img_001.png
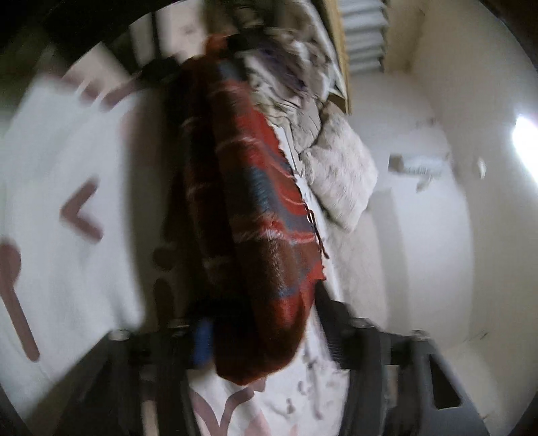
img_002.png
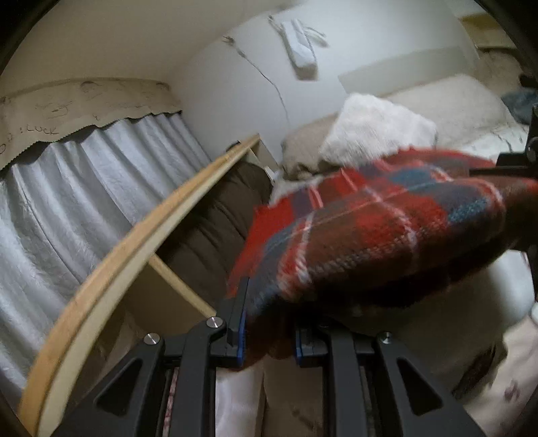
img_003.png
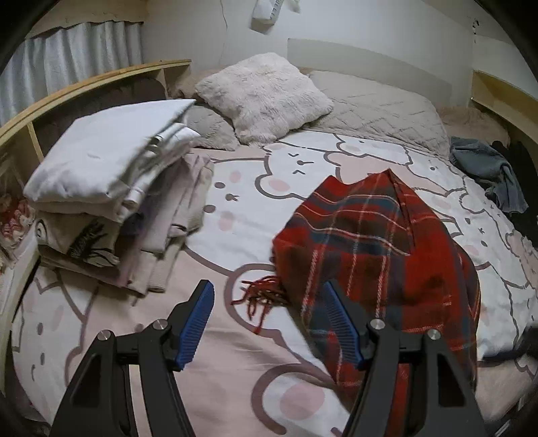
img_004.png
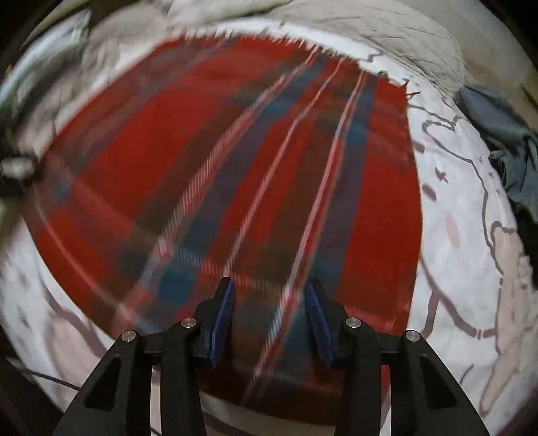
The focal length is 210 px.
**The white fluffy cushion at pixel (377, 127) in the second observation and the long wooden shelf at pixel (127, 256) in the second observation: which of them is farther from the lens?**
The white fluffy cushion

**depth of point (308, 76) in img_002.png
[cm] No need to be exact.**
About 86 centimetres

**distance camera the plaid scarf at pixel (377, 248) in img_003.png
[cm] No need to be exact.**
About 23 centimetres

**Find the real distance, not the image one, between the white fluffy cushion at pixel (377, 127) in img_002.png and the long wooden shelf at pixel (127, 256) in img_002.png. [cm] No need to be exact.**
About 68 centimetres

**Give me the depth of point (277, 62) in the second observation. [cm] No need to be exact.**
About 83 centimetres

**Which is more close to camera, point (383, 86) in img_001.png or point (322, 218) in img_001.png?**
Point (322, 218) in img_001.png

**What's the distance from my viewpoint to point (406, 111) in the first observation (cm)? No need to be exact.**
About 102 centimetres

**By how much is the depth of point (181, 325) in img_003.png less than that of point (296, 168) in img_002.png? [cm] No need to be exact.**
60 centimetres

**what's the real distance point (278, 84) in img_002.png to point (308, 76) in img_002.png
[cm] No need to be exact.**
About 17 centimetres

